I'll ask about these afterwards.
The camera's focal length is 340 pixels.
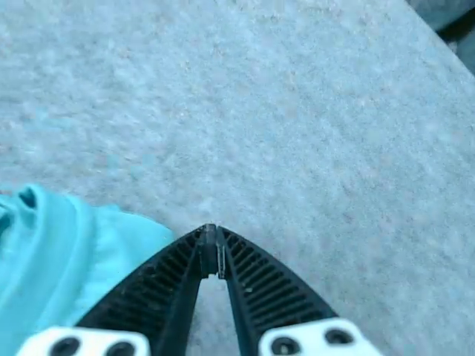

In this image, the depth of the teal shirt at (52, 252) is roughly 12 cm.
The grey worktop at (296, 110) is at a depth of 20 cm.
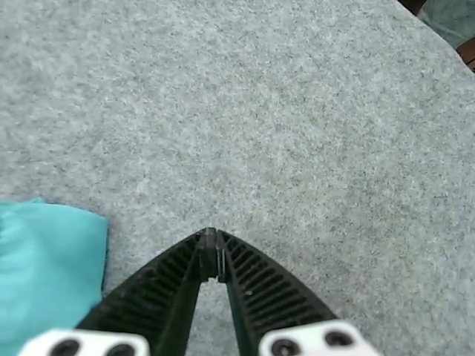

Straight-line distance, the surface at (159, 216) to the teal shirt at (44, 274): 6 cm.
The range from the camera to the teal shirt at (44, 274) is 12 cm.
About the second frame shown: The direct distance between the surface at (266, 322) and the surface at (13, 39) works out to 18 cm.
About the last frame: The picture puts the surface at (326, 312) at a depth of 8 cm.
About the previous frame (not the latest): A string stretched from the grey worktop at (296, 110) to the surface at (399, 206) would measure 8 cm.
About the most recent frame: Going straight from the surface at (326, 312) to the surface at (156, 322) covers 4 cm.
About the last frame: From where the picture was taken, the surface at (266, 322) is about 8 cm away.
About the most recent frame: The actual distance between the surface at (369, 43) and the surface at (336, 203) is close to 11 cm.
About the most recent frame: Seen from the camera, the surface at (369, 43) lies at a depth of 22 cm.
